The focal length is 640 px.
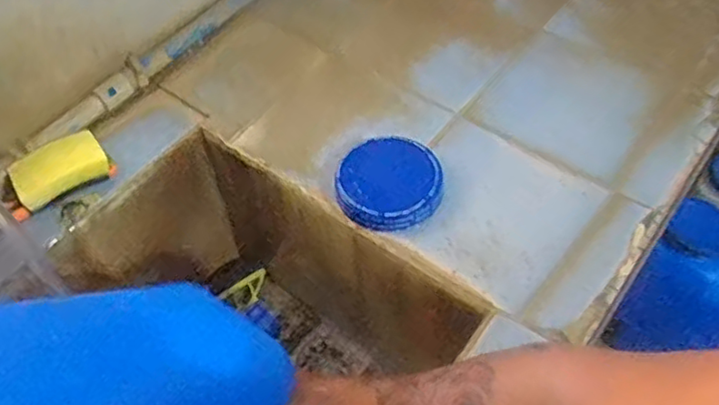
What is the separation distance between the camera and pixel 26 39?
69.6cm

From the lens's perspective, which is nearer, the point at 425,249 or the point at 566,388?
the point at 566,388

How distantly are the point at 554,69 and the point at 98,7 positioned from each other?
22.00 inches

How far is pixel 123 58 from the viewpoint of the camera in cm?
79.5

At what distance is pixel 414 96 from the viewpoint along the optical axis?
0.79 meters

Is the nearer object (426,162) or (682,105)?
(426,162)

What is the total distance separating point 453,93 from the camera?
873 mm

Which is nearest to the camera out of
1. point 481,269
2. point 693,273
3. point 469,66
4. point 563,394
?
point 563,394

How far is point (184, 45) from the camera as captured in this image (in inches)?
33.65

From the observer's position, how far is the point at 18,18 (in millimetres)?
675

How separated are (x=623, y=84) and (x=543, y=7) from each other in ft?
0.67

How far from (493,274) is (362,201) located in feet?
0.51

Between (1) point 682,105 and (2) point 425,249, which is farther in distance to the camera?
(1) point 682,105

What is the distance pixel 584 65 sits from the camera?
81.5 centimetres

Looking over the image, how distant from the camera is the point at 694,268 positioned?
3.807 feet

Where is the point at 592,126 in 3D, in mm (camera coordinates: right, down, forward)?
(292, -96, 814)

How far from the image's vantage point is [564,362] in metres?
0.43

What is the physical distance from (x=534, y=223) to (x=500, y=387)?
267 millimetres

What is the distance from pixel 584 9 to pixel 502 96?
17.3 centimetres

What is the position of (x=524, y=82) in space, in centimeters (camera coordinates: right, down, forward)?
(21.1, -15.4, 83.1)

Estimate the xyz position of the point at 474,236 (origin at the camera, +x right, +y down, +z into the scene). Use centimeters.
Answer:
(12.0, 3.6, 67.5)

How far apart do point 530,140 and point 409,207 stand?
0.27 meters

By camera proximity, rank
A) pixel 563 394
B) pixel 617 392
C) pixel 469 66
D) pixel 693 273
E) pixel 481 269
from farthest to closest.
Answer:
pixel 693 273
pixel 469 66
pixel 481 269
pixel 563 394
pixel 617 392
